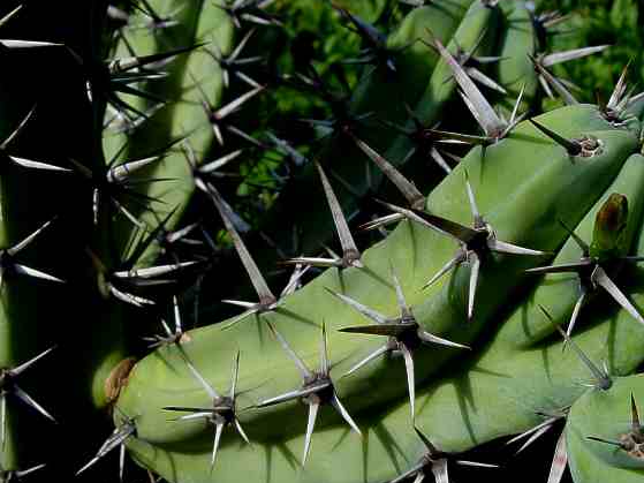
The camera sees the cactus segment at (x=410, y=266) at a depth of 55.5 cm.
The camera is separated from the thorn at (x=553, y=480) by 52.9 cm.
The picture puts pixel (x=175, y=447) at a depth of 60.8 cm.
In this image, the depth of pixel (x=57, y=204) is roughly 58.7 cm.
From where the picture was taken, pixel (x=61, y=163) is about 58.4 cm away.
